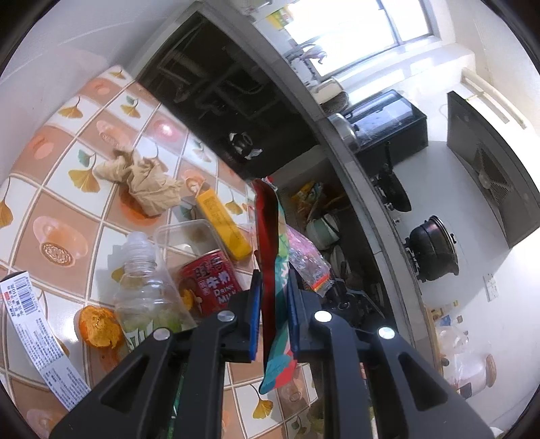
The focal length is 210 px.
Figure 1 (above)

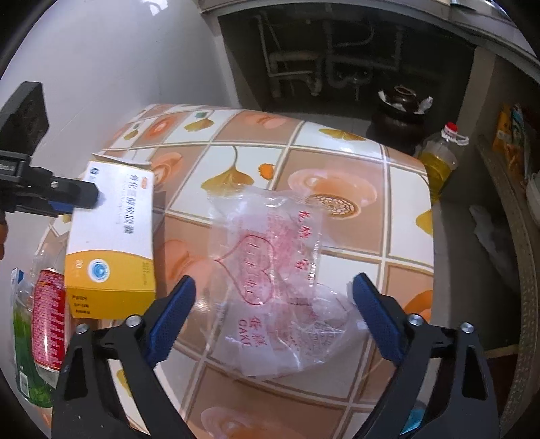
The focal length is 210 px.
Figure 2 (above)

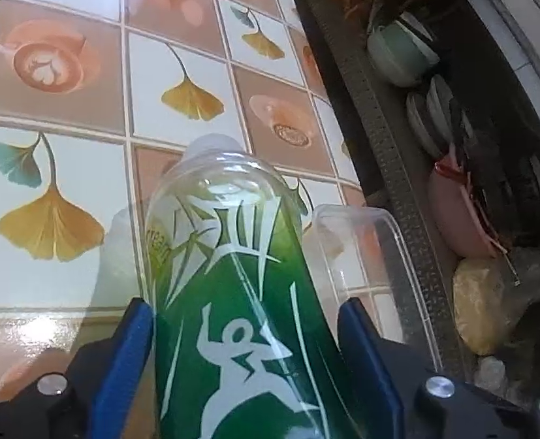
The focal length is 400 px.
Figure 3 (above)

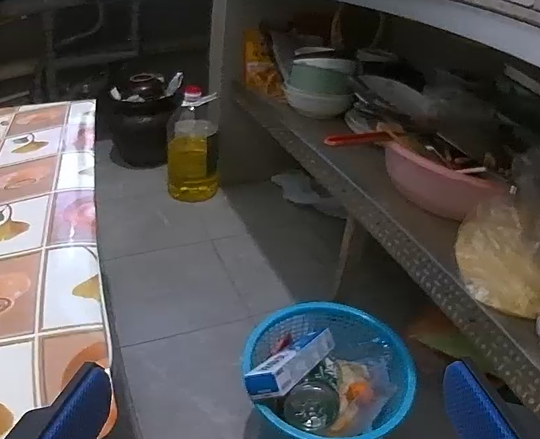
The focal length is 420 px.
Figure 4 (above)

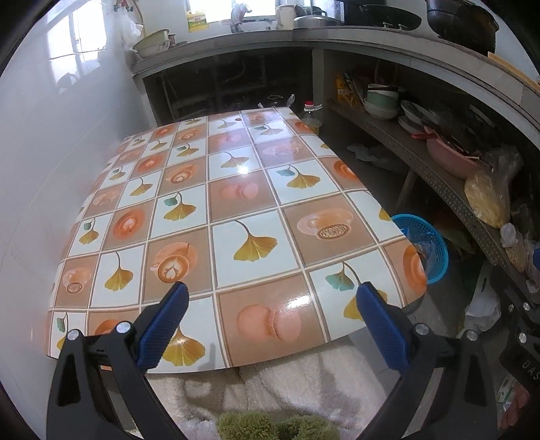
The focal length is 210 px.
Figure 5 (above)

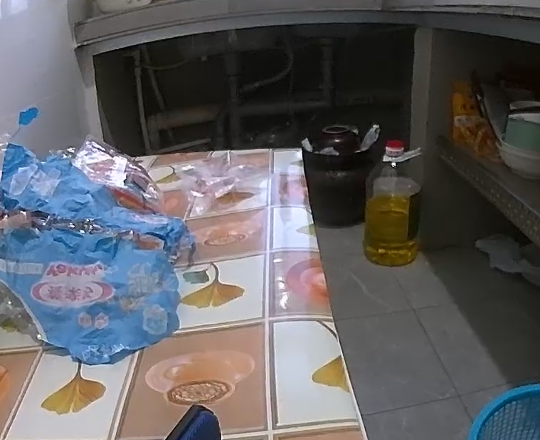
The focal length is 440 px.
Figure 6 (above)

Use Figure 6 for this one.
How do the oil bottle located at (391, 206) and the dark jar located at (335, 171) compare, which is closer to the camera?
oil bottle
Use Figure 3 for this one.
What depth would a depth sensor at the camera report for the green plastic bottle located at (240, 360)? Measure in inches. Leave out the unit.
3.8
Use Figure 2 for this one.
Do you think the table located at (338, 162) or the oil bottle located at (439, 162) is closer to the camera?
table
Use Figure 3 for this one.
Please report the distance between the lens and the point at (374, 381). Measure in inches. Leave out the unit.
3.4
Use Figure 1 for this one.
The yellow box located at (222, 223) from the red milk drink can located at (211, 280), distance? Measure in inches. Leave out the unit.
3.5
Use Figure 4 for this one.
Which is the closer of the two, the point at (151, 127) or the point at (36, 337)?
point at (36, 337)
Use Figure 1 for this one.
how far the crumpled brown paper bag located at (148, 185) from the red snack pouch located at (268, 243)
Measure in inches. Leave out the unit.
8.1
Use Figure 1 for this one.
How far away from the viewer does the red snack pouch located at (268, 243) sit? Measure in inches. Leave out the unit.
4.6
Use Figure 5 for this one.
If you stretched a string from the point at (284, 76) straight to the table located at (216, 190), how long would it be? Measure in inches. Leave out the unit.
54.1
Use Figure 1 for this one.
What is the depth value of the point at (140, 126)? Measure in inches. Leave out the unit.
12.0
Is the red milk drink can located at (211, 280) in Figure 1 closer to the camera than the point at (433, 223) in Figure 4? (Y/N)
Y
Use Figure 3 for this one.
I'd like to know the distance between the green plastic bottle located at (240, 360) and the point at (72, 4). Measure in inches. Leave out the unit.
10.1
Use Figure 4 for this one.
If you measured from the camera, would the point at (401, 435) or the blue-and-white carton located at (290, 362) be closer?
blue-and-white carton located at (290, 362)
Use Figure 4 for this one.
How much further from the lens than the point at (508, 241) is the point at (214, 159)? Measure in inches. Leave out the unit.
31.2
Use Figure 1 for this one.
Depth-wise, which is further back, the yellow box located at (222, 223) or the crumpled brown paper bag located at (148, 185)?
yellow box
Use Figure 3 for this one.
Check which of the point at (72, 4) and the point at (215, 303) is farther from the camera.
point at (72, 4)
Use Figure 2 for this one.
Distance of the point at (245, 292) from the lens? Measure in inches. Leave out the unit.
5.3
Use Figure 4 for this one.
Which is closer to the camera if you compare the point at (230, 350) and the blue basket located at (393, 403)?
blue basket located at (393, 403)
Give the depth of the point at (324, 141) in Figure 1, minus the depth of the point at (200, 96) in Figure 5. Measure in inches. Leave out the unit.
-11.3
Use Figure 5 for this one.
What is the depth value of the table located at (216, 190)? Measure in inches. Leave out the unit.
12.4
